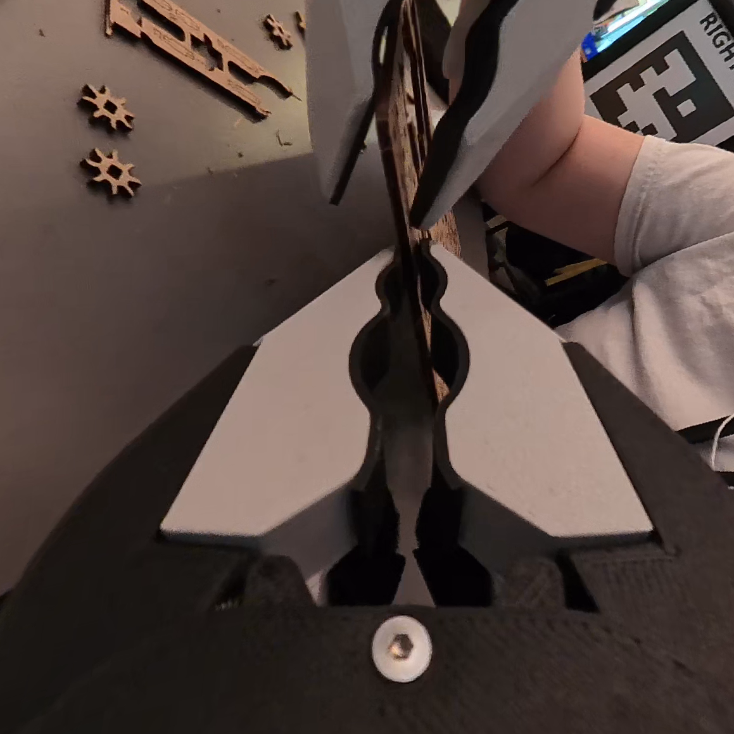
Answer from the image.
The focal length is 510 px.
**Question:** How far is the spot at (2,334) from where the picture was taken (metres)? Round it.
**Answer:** 0.12 m

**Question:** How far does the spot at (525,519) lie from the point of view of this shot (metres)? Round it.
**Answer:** 0.07 m

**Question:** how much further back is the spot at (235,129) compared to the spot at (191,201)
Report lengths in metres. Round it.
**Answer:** 0.03 m

